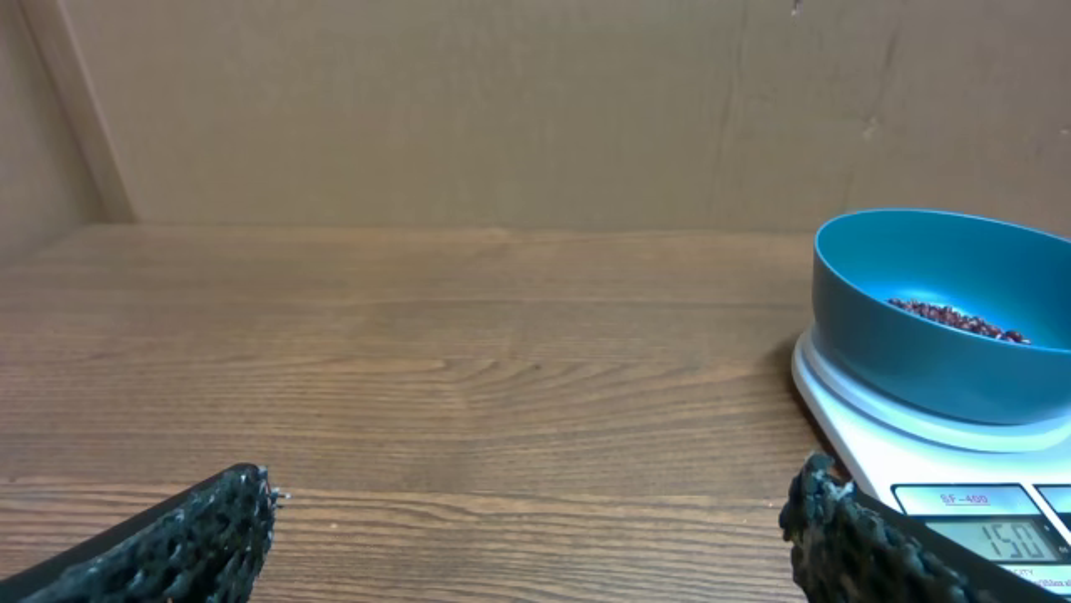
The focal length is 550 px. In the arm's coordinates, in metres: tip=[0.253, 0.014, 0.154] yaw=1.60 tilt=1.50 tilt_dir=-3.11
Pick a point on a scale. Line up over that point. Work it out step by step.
Scale: at (973, 476)
Spot straight below the gripper: below the picture
Gap right in the picture ≈ 0.227 m
Gap up in the picture ≈ 0.131 m
Picture right, in the arm's axes = (cos(yaw), sin(yaw)) = (cos(1.60), sin(1.60)) = (-0.029, 1.000)
Picture up, in the arm's axes = (-sin(yaw), cos(yaw)) = (-1.000, -0.029)
Move = gap right × picture right + gap up × picture up = 0.227 × (-0.029, 1.000) + 0.131 × (-1.000, -0.029) = (-0.138, 0.223) m
Target = tip + move = (0.253, 0.014) + (-0.138, 0.223) = (0.115, 0.237) m
Length of the move = √((-0.138)² + 0.223²) = 0.262 m
Already lined up (within 0.02 m)? 0.262 ≥ 0.02, so no
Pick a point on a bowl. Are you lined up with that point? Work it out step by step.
Bowl: at (976, 265)
Spot straight below the gripper: below the picture
Gap right in the picture ≈ 0.300 m
Gap up in the picture ≈ 0.267 m
Picture right, in the arm's axes = (cos(yaw), sin(yaw)) = (cos(1.60), sin(1.60)) = (-0.029, 1.000)
Picture up, in the arm's axes = (-sin(yaw), cos(yaw)) = (-1.000, -0.029)
Move = gap right × picture right + gap up × picture up = 0.300 × (-0.029, 1.000) + 0.267 × (-1.000, -0.029) = (-0.276, 0.292) m
Target = tip + move = (0.253, 0.014) + (-0.276, 0.292) = (-0.023, 0.306) m
Length of the move = √((-0.276)² + 0.292²) = 0.402 m
Lined up (within 0.02 m)? 0.402 ≥ 0.02, so no
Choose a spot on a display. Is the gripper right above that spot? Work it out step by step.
Display: at (1001, 538)
Spot straight below the gripper: below the picture
Gap right in the picture ≈ 0.220 m
Gap up in the picture ≈ 0.099 m
Picture right, in the arm's axes = (cos(yaw), sin(yaw)) = (cos(1.60), sin(1.60)) = (-0.029, 1.000)
Picture up, in the arm's axes = (-sin(yaw), cos(yaw)) = (-1.000, -0.029)
Move = gap right × picture right + gap up × picture up = 0.220 × (-0.029, 1.000) + 0.099 × (-1.000, -0.029) = (-0.105, 0.217) m
Target = tip + move = (0.253, 0.014) + (-0.105, 0.217) = (0.148, 0.231) m
Length of the move = √((-0.105)² + 0.217²) = 0.241 m
Lined up (within 0.02 m)? 0.241 ≥ 0.02, so no
